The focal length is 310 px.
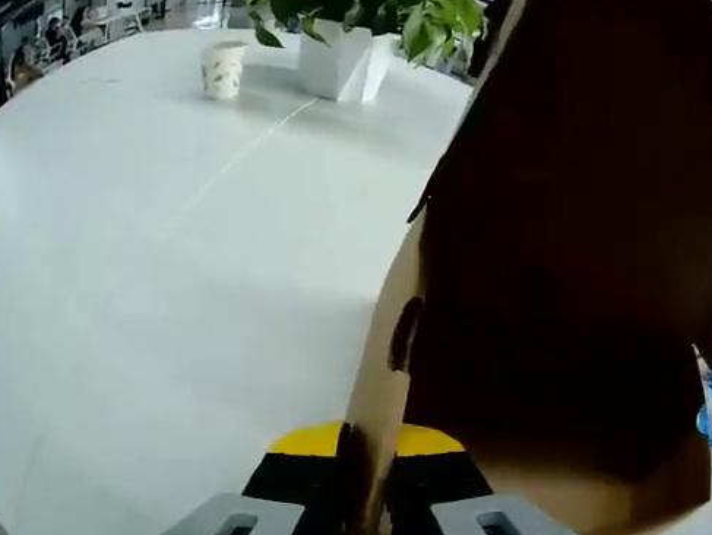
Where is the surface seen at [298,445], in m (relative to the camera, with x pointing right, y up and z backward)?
(-0.019, -0.057, -0.086)

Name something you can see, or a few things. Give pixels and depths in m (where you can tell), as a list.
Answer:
- shoe box [591, 231]
- white table [108, 290]: 0.166 m
- paper cup [224, 69]: 0.328 m
- potted plant [357, 5]

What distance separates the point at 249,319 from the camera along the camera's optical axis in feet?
0.598

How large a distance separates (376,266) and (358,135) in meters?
0.214

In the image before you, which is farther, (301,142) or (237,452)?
(301,142)

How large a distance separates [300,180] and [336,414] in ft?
0.684

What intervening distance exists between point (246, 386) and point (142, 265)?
0.394ft

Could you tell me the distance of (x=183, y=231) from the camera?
21.3 cm

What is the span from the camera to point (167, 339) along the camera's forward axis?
0.522ft

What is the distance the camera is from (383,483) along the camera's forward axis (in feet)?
0.233

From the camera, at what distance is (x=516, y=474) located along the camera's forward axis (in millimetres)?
132

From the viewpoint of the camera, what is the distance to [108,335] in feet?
0.485

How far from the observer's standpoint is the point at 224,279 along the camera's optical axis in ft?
0.642

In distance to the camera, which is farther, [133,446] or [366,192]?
[366,192]

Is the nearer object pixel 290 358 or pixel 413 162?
pixel 290 358

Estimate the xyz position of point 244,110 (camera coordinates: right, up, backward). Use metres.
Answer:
(-0.150, 0.212, -0.357)

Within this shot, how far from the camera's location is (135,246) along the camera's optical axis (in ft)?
0.634

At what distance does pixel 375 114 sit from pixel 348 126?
0.075m
